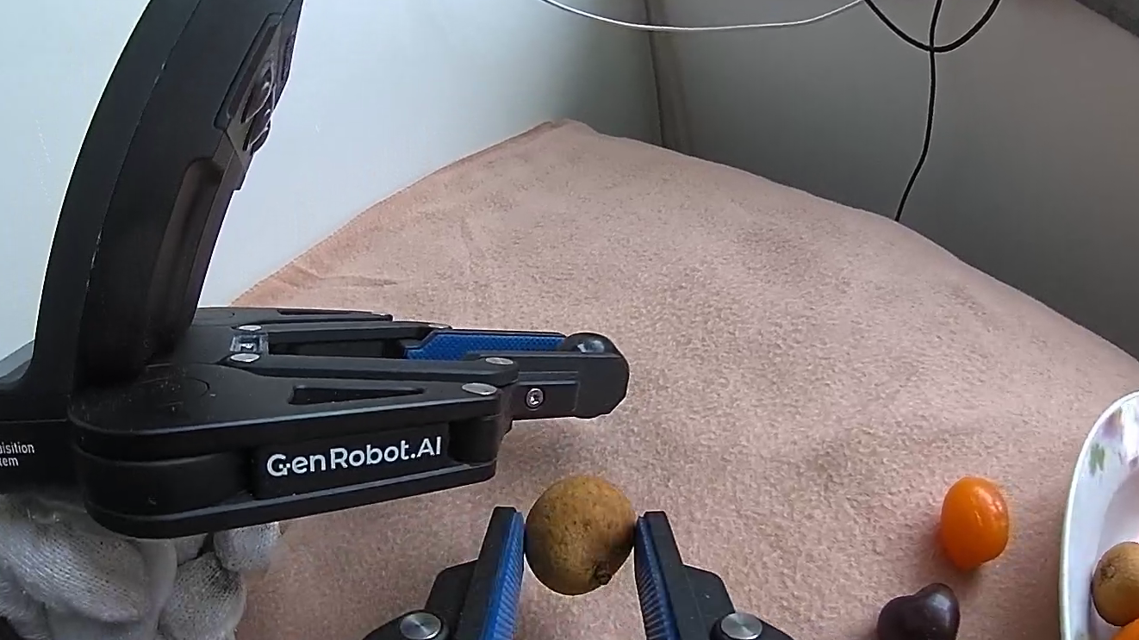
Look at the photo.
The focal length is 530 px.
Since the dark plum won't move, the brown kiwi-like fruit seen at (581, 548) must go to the right in the image to meet it.
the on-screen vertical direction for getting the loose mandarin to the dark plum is down
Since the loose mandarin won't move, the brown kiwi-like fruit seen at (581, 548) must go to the right in the image to meet it.
